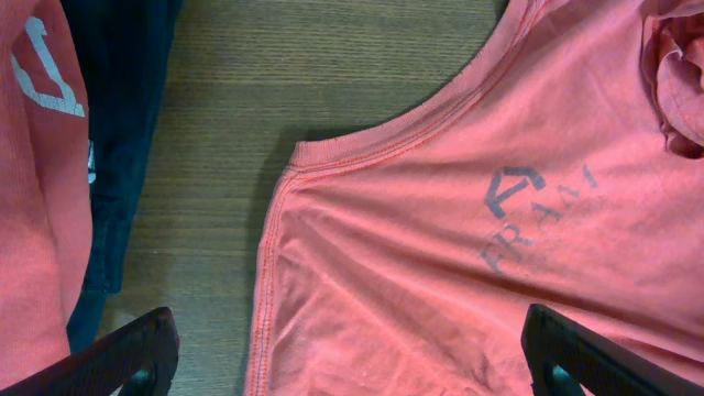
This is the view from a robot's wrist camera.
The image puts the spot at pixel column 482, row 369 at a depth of 9.2in.
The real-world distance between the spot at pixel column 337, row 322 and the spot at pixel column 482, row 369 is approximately 4.0in.
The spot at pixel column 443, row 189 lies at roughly 9.0in from the camera.
